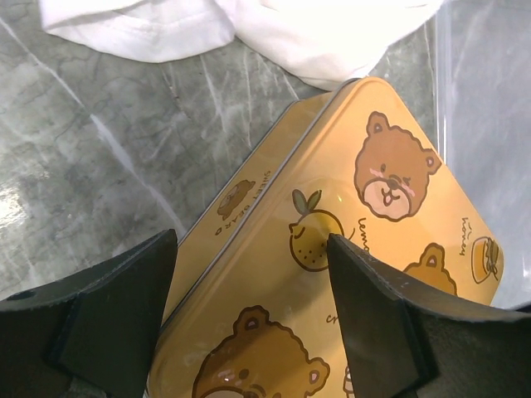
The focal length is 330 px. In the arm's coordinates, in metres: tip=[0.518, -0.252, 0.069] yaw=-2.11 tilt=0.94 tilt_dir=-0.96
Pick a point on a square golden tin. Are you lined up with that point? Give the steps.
Square golden tin: pixel (347, 165)
Going straight down, the gripper lands at: (251, 239)
Offset right in the image: about 0.040 m
Offset up in the image: about 0.034 m
Image right, in the arm's axes = (cos(yaw), sin(yaw)) = (cos(-2.11), sin(-2.11)) = (-0.513, -0.858)
Image up, in the arm's axes = (-sin(yaw), cos(yaw)) = (0.858, -0.513)
Move = offset right * image right + offset up * image up = 0.040 * (-0.513, -0.858) + 0.034 * (0.858, -0.513) = (0.009, -0.052) m
Goal = tip + move = (0.518, -0.252) + (0.009, -0.052) = (0.527, -0.304) m
Length of the move = sqrt(0.009^2 + (-0.052)^2) = 0.053 m
Lined up (within 0.02 m)? 0.053 >= 0.02, so no
